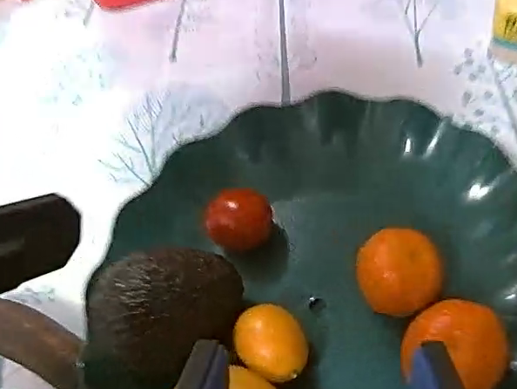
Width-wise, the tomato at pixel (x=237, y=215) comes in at 1.4 inches.
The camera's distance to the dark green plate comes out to 11.4 inches.
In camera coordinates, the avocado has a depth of 8.7 inches.
